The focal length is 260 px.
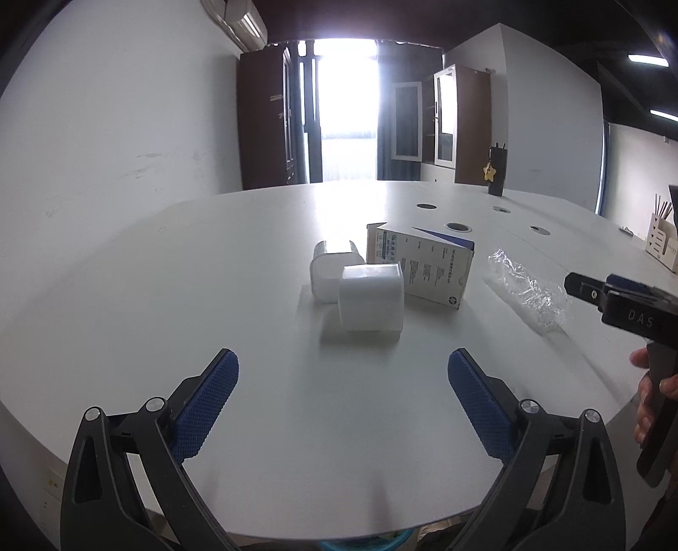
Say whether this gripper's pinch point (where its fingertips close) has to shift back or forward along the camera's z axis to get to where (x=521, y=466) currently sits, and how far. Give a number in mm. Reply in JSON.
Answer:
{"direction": "back", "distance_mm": 90}

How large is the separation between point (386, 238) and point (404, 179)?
10.583 ft

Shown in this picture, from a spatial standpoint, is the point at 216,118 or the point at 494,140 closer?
the point at 216,118

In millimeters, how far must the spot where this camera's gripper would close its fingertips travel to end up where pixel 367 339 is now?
121

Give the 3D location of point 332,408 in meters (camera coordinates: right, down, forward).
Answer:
(-0.008, 0.096, 0.179)

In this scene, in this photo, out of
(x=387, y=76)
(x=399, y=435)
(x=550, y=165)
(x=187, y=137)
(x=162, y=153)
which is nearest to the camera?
(x=399, y=435)

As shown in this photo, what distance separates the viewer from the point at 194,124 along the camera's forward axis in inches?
46.77

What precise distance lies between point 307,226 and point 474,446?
510mm

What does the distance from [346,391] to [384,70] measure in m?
3.504

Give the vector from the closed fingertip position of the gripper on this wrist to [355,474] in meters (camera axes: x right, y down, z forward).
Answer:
(0.008, 0.088, 0.001)

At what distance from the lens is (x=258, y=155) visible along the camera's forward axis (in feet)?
6.984

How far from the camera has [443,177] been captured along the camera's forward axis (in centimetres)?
237.7

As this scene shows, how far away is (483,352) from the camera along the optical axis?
0.720 ft

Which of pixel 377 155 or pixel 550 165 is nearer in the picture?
pixel 550 165

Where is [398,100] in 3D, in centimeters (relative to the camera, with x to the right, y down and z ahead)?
(69.2, -222.6, 260.7)

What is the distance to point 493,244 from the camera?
1.499 ft

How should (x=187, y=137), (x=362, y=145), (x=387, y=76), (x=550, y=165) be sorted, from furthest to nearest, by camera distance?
(x=362, y=145), (x=387, y=76), (x=550, y=165), (x=187, y=137)

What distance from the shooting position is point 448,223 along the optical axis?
1.873 feet

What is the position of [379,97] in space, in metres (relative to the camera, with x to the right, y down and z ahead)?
(0.447, -2.262, 2.629)

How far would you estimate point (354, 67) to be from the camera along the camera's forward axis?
256.4 cm

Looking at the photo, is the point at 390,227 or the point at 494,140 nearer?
the point at 390,227

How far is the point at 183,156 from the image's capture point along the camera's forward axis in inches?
44.65

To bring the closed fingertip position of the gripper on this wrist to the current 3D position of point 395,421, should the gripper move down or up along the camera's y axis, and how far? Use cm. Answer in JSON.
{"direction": "down", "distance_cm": 6.8}

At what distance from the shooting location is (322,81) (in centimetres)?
268.4

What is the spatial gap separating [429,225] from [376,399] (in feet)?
1.512

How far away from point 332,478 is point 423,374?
11.5cm

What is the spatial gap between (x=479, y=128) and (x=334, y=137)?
192.7 cm
